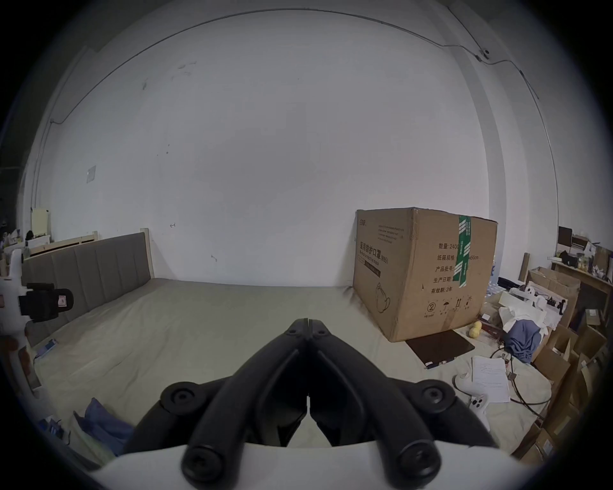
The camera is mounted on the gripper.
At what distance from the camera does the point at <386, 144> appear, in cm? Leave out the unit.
103
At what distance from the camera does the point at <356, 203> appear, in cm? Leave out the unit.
110
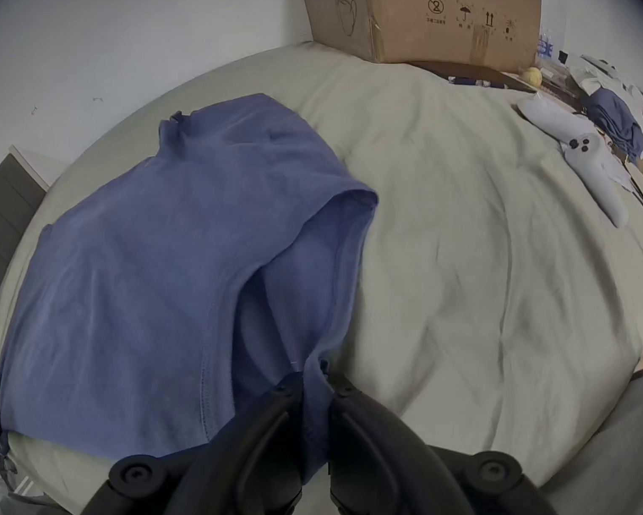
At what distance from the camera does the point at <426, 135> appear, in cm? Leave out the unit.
20
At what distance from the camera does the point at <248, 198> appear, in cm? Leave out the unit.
18
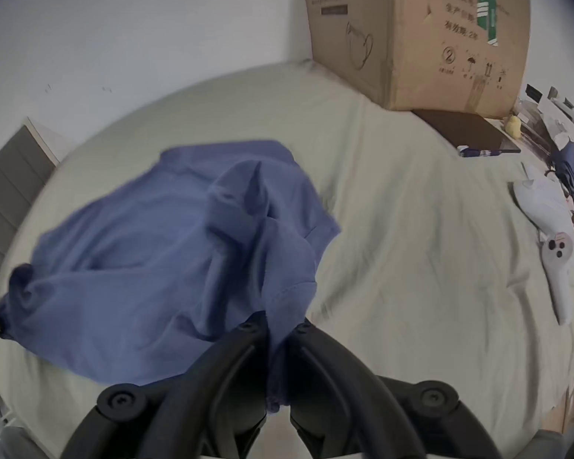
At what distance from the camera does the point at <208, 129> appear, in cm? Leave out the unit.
38
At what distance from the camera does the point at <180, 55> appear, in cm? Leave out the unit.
59
